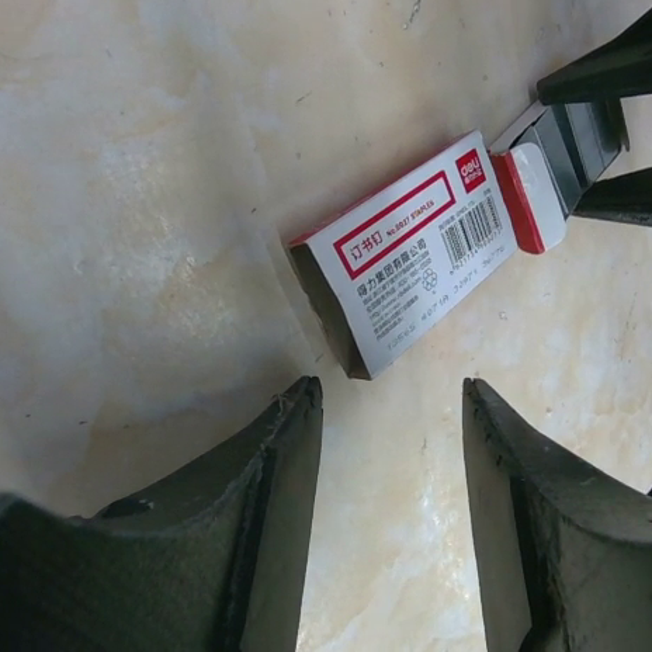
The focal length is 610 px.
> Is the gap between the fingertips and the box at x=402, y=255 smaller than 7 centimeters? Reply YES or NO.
YES
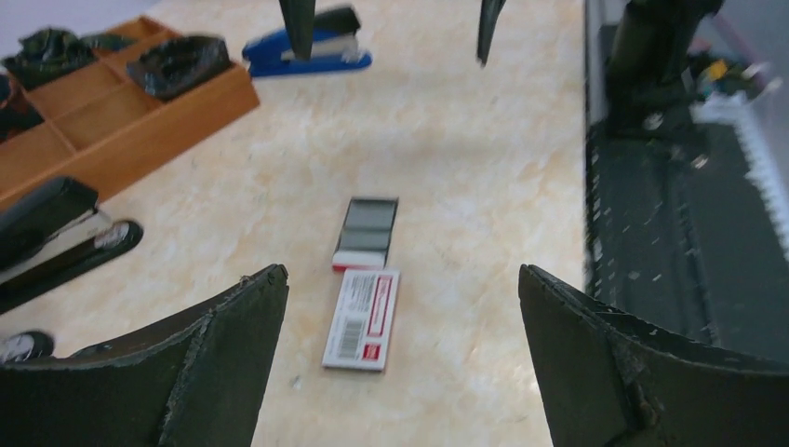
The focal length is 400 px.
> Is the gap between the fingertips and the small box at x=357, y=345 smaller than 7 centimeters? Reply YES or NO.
NO
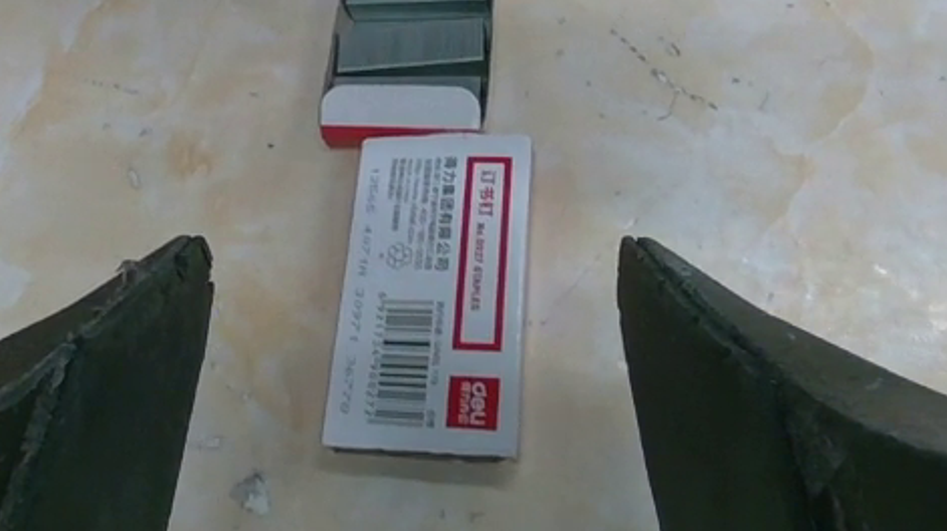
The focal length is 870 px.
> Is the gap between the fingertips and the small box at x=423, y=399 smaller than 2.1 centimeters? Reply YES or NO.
NO
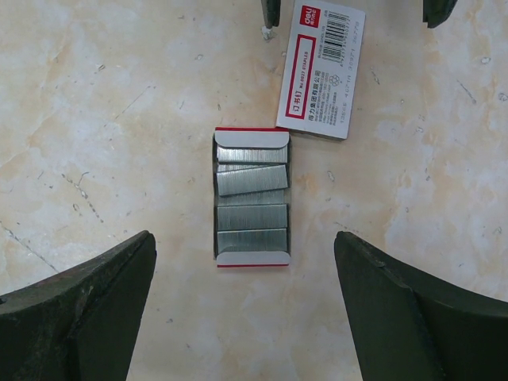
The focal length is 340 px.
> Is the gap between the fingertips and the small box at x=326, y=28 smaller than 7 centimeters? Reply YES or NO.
NO
